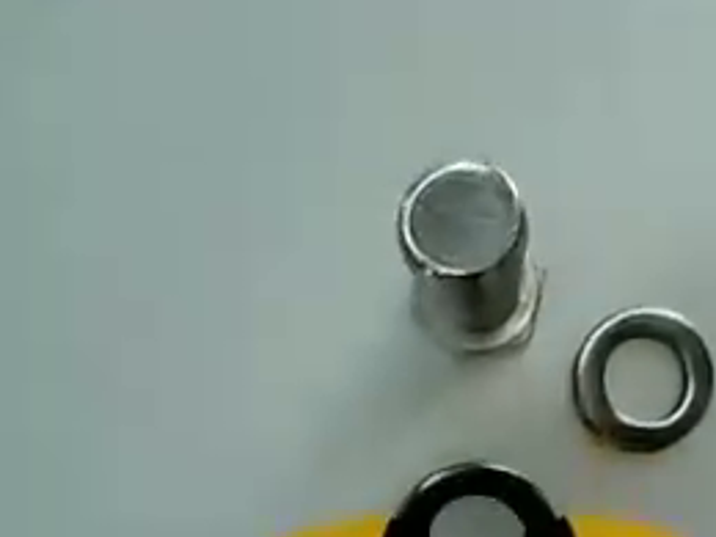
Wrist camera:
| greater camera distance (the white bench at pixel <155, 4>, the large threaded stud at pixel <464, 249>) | The white bench. |
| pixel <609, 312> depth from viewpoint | 13.5 centimeters. |
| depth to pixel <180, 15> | 19.7 centimeters. |
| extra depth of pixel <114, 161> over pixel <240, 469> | 3.5 centimeters. |
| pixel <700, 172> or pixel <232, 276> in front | Pixel <700, 172>. |
